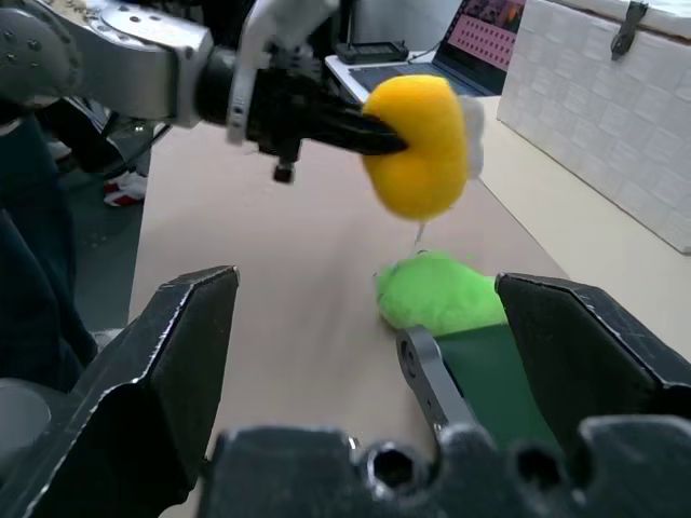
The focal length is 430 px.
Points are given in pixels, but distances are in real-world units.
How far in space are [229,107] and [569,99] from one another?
16.44 inches

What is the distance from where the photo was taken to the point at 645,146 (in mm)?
419

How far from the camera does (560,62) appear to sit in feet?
1.623

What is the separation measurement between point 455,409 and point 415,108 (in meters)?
0.171

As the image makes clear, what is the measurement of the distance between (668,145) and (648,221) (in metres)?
0.080

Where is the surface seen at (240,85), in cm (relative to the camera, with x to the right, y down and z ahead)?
(-6.0, -10.4, 25.7)

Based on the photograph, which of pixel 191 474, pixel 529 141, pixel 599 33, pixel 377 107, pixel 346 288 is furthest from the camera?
pixel 529 141

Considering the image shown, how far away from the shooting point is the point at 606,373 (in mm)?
66

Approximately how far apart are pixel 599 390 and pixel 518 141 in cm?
61.6

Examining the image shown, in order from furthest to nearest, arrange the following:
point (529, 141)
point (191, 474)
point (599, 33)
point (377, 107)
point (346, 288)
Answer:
point (529, 141), point (599, 33), point (346, 288), point (377, 107), point (191, 474)

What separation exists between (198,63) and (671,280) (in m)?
0.453

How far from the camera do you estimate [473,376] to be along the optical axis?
0.242 metres

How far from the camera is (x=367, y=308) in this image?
0.342m

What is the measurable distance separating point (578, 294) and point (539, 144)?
1.805 ft

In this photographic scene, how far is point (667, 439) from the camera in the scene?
0.050m

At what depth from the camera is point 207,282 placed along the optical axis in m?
0.082

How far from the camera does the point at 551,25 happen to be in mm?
498

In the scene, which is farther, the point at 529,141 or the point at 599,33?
the point at 529,141

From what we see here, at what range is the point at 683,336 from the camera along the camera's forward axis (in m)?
0.349

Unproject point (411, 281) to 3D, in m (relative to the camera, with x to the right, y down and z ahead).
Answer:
(0.053, 0.017, 0.313)

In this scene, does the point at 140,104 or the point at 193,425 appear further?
the point at 140,104

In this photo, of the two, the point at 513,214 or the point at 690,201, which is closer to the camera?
the point at 690,201

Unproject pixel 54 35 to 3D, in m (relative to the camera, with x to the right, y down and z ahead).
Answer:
(-0.159, -0.125, 0.235)
